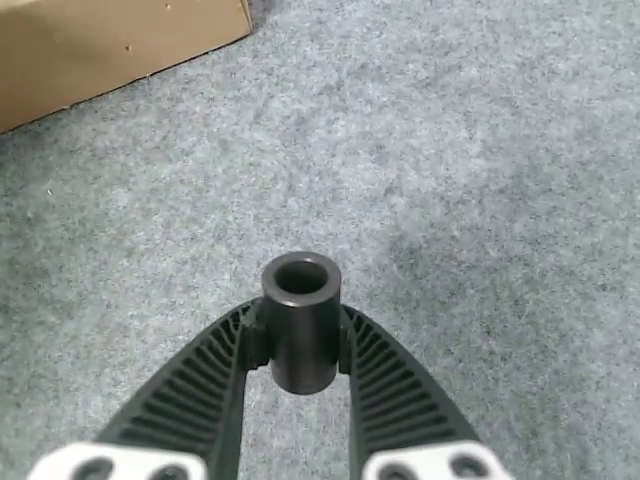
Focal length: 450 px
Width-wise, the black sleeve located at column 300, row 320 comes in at 25 millimeters.
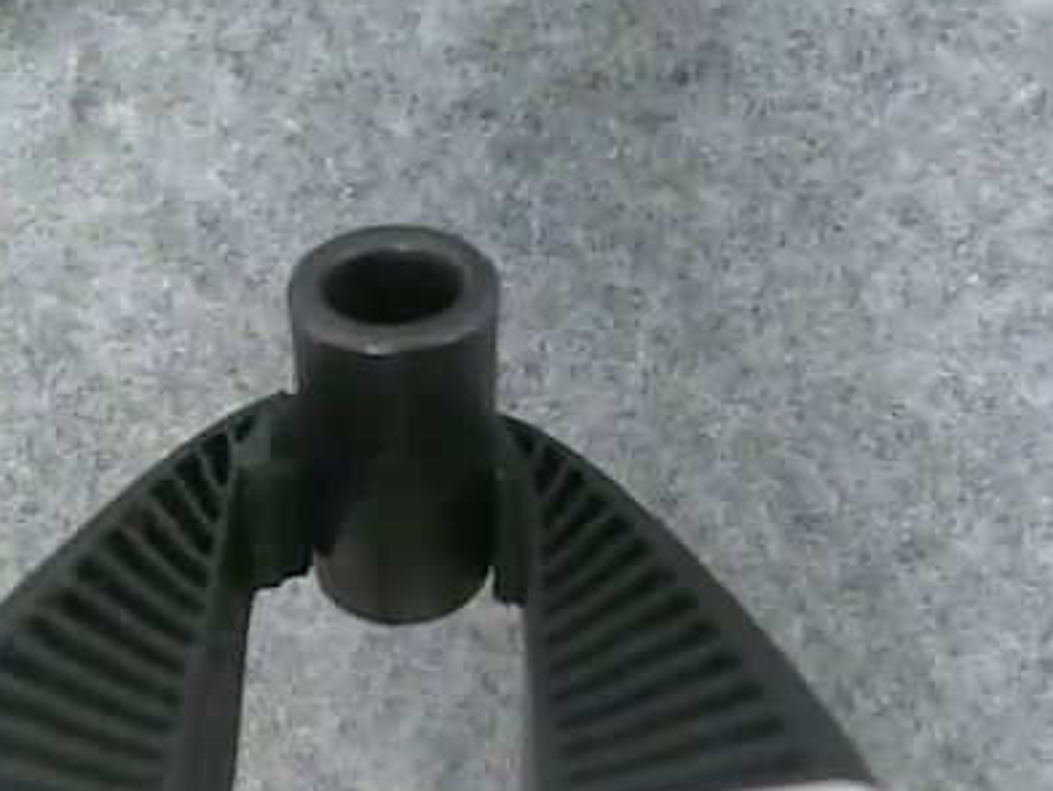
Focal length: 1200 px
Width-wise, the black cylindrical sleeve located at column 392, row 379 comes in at 19 millimeters.
